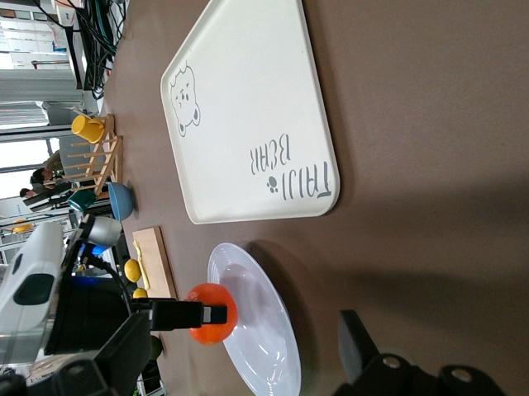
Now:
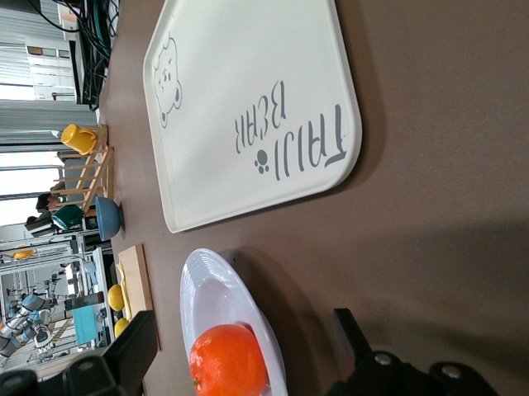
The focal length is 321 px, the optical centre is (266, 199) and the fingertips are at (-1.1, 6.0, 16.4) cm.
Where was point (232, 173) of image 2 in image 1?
[248, 188]
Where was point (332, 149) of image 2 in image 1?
[322, 188]
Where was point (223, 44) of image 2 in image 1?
[239, 90]
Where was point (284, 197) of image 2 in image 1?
[290, 214]
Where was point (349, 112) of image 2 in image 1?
[332, 168]
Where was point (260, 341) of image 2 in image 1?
[275, 308]
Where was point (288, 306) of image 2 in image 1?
[292, 282]
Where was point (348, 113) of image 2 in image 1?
[331, 168]
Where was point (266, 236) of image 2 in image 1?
[276, 235]
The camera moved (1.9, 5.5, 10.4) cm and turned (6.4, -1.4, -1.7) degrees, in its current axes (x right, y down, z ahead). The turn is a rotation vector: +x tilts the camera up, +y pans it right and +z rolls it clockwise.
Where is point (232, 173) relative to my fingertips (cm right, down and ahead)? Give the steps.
Match in image 1: (248, 188)
Lens distortion: small
Corrected for the turn = (248, 188) rotated by (-6.4, 1.4, 1.7) degrees = (256, 223)
Parallax in y = 223 − 173 = 50 px
Pixels from centre = 223 − 199 = 24 px
Depth = (focal length × move down − pixels from centre × move ahead) ÷ parallax = (321 × 5.5 − 24 × 10.4) ÷ 50 = (1765.5 − 249.6) ÷ 50 = 1515.9 ÷ 50 = 30.3 cm
Right of the camera = (x − centre x) × depth ÷ focal length = (232 − 266) × 30.3 ÷ 321 = -3.2 cm
Down from the camera = (y − centre y) × depth ÷ focal length = (173 − 199) × 30.3 ÷ 321 = -2.5 cm
Offset = (right, down, depth) − fingertips = (-3.2, -2.5, 30.3) − (-1.1, 6.0, 16.4) = (-2.1, -8.5, 13.9) cm
Between the fingers? no
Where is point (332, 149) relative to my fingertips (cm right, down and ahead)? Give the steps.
Match in image 1: (322, 188)
Lens distortion: small
Corrected for the turn = (322, 188) rotated by (-6.4, 1.4, 1.7) degrees = (330, 226)
Parallax in y = 226 − 149 = 77 px
Pixels from centre = 226 − 199 = 27 px
Depth = (focal length × move down − pixels from centre × move ahead) ÷ parallax = (321 × 5.5 − 27 × 10.4) ÷ 77 = (1765.5 − 280.8) ÷ 77 = 1484.7 ÷ 77 = 19.3 cm
Right of the camera = (x − centre x) × depth ÷ focal length = (332 − 266) × 19.3 ÷ 321 = 4.0 cm
Down from the camera = (y − centre y) × depth ÷ focal length = (149 − 199) × 19.3 ÷ 321 = -3.0 cm
Offset = (right, down, depth) − fingertips = (4.0, -3.0, 19.3) − (-1.1, 6.0, 16.4) = (5.1, -9.0, 2.9) cm
Between the fingers? no
